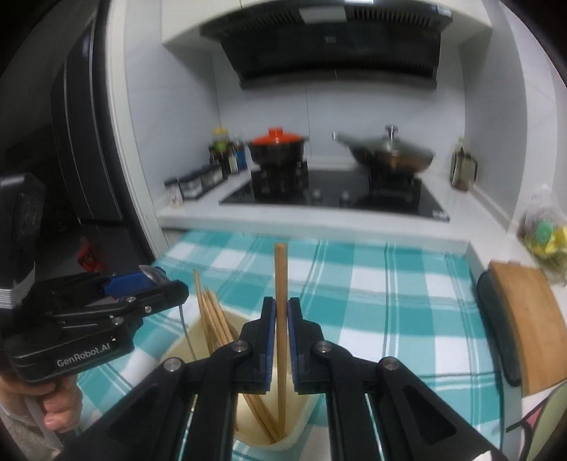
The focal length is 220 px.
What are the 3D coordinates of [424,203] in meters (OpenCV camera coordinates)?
(0.464, -0.134, 0.580)

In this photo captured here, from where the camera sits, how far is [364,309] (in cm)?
37.2

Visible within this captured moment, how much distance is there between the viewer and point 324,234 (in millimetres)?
547

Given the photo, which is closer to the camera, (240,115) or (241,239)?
(241,239)

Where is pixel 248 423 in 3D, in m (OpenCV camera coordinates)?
(-0.043, 0.245, 0.222)

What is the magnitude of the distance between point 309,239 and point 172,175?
0.62 metres

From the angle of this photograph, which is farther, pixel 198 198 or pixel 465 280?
pixel 198 198

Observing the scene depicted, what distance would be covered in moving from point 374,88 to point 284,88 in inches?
16.41

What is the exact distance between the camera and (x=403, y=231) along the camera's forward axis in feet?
1.56

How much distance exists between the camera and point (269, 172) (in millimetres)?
785

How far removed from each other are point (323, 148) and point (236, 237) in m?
0.65

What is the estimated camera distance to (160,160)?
2.294 ft

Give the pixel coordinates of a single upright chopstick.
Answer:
(281, 270)

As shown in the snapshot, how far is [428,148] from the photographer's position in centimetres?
76.4

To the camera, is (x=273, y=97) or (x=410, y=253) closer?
(x=410, y=253)

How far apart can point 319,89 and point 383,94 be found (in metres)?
0.29

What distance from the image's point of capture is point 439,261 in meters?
0.44

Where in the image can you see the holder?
(298, 426)

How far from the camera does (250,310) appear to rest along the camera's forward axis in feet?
1.32
